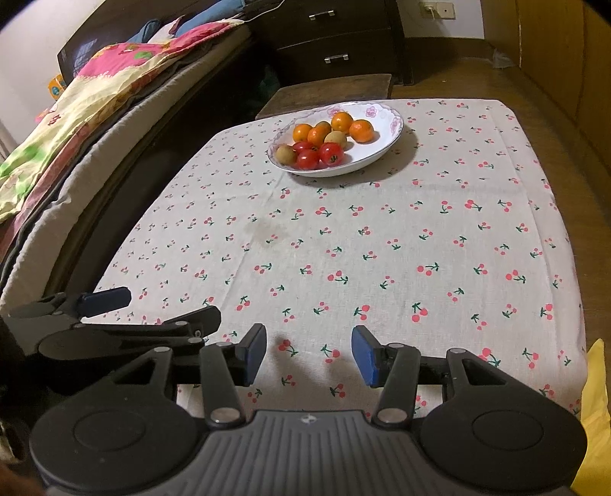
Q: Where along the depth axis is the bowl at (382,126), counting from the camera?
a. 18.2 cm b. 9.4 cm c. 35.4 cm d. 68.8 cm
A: c
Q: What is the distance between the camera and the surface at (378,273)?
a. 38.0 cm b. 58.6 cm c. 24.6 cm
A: c
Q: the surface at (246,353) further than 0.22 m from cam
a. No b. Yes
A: a
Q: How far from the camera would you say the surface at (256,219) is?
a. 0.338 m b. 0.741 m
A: a
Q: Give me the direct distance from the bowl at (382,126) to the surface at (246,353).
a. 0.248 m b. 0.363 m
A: b
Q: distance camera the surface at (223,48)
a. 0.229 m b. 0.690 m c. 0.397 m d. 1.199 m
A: b
